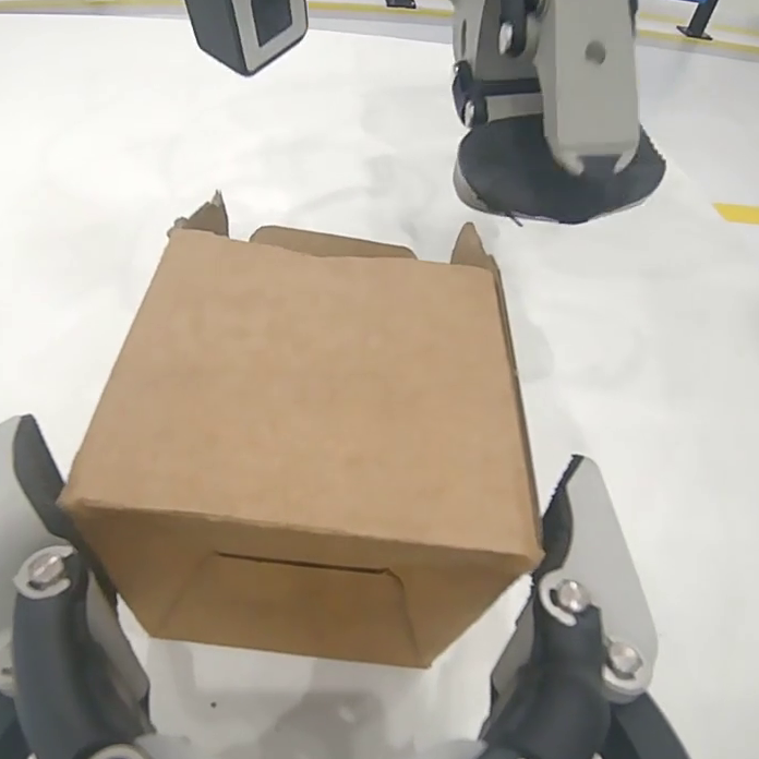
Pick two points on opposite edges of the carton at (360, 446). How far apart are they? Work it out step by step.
Actual size ~ 8.3 cm
Endpoints: (79, 448), (529, 446)
Size in pixels = sqrt((529 - 79)**2 + (448 - 446)**2) = 450 px
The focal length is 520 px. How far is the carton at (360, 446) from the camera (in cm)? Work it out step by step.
Distance = focal length * actual size / size in pixels = 520 * 8.3 / 450 = 9.6 cm
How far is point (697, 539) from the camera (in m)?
0.181
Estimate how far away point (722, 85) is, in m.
2.041
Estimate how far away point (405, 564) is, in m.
0.093
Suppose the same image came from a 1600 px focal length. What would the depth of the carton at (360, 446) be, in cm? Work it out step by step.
Distance = focal length * actual size / size in pixels = 1600 * 8.3 / 450 = 29.5 cm
